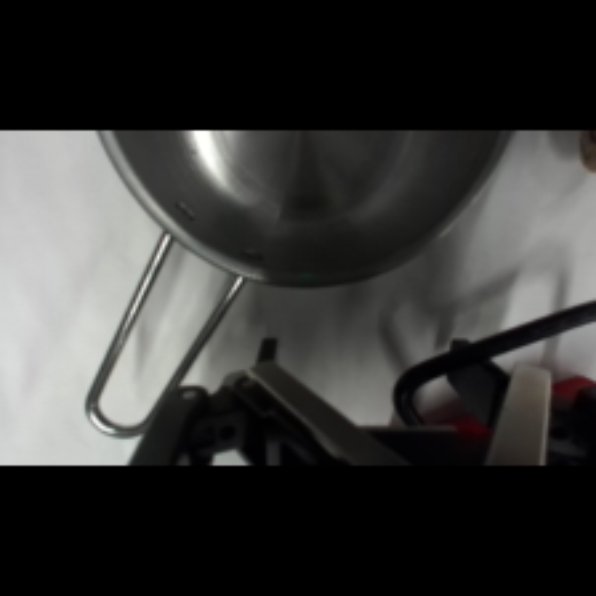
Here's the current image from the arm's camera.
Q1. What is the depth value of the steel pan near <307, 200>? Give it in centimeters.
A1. 14.8 cm

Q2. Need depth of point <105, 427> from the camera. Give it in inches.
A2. 5.0 in

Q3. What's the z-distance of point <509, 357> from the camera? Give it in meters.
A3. 0.181 m

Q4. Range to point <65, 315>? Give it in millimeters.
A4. 159 mm

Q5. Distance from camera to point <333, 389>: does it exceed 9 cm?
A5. yep

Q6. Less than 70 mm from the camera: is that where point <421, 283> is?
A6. nope

